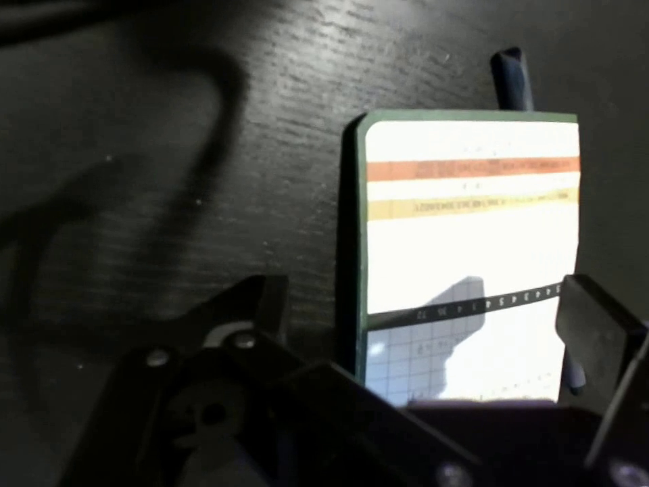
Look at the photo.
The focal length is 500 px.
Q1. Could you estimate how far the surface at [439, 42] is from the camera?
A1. 170 mm or so.

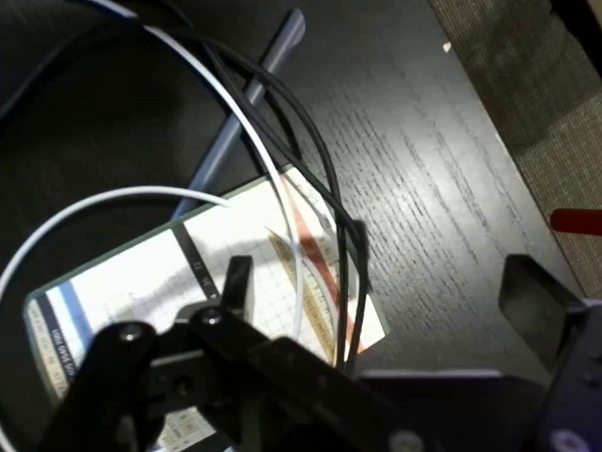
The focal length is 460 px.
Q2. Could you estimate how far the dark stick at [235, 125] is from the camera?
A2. 217 mm or so.

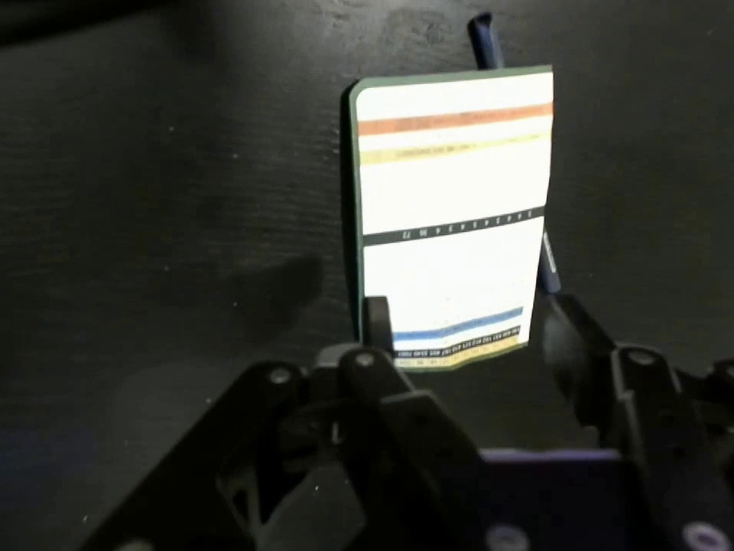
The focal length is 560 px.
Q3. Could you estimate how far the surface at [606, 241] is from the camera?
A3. 321 mm or so.

